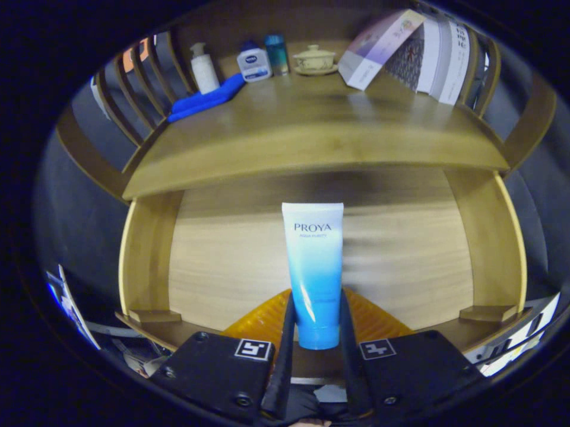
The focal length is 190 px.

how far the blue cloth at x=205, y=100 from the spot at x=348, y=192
Straight line: 31.6cm.

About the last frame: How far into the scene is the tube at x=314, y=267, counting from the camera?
Maybe 10.5cm.

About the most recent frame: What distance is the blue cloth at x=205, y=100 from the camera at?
26.3cm, roughly.

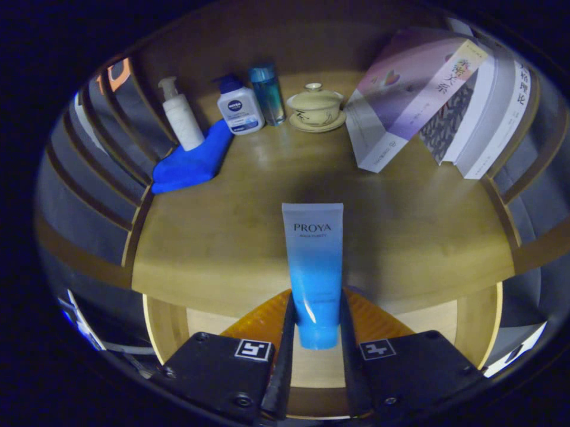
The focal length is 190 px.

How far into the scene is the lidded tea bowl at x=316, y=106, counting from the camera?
The camera is 21.1cm from the lidded tea bowl at x=316, y=106.

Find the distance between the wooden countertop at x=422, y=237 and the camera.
15.2cm from the camera.

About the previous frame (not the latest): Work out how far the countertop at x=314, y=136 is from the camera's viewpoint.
About 17.3cm from the camera.

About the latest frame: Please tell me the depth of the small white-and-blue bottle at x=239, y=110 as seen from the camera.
It's about 25.3cm away.

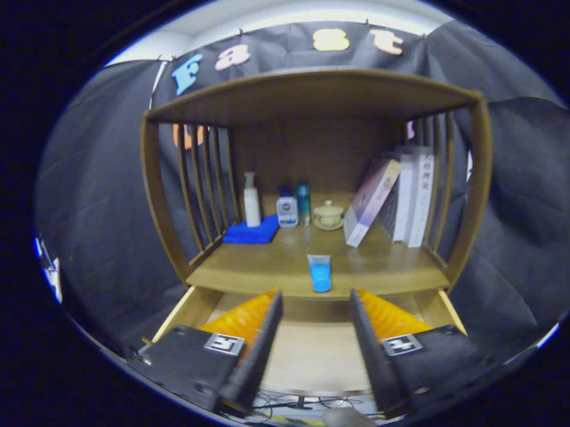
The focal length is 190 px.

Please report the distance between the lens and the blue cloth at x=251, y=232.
Approximately 51.0cm.

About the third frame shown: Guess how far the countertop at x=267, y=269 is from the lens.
38.2cm from the camera.

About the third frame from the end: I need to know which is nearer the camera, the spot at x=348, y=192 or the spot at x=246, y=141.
The spot at x=246, y=141 is nearer the lens.

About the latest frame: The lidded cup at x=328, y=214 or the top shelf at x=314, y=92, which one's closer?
The top shelf is in front.

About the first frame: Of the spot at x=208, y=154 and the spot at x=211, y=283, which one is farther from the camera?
The spot at x=211, y=283, by depth.

